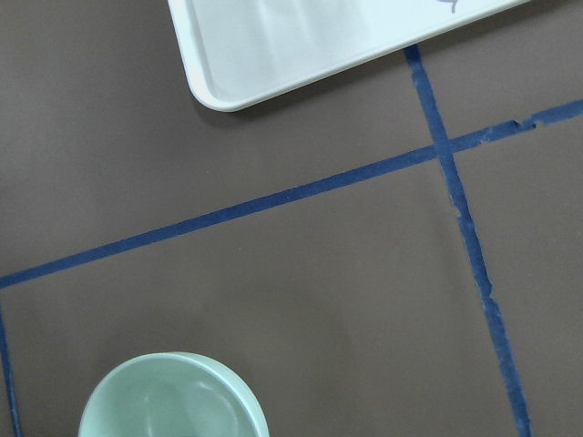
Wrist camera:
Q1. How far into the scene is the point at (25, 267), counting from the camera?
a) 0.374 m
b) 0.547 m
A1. a)

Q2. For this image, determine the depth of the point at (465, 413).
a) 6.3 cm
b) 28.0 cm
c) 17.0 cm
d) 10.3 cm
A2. b)

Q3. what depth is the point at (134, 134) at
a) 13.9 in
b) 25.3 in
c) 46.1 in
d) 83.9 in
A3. a)

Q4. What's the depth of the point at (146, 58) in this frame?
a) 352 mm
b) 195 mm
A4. a)

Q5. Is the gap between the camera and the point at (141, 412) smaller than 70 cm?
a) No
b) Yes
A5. b)

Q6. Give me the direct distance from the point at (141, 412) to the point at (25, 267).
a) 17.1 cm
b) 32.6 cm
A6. a)

